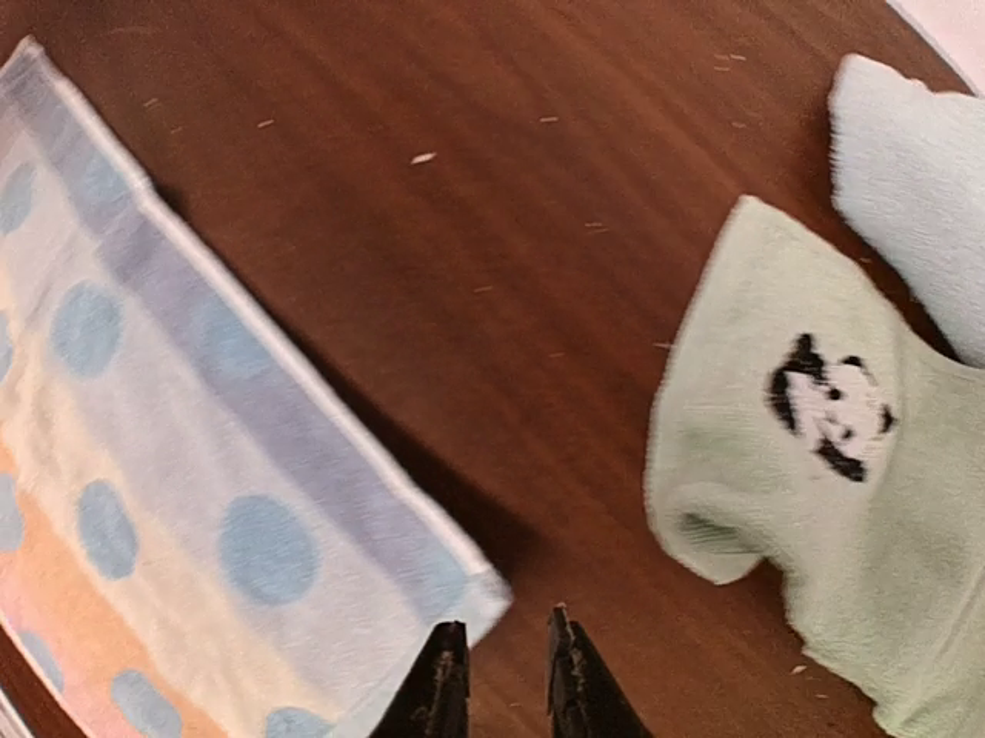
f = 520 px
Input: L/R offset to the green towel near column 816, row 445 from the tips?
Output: 10.1 cm right.
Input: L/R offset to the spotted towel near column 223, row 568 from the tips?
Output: 11.6 cm left.
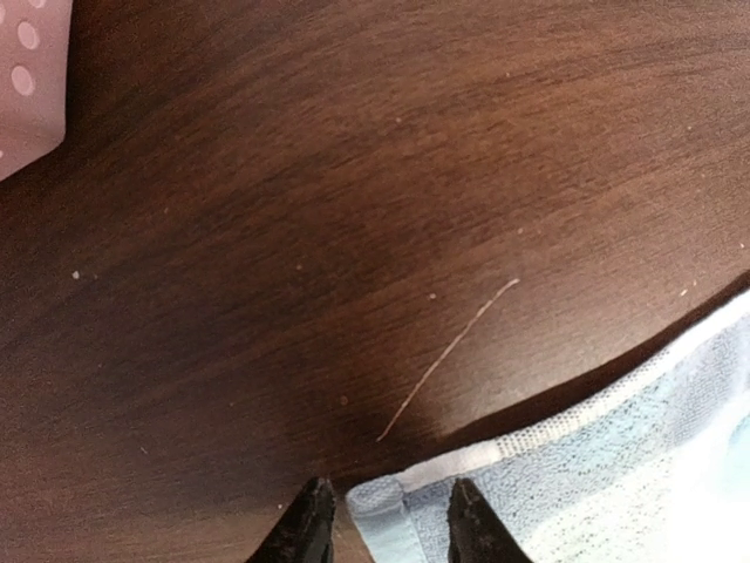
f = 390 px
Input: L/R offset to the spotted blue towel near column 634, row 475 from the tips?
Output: 8.0 cm right.
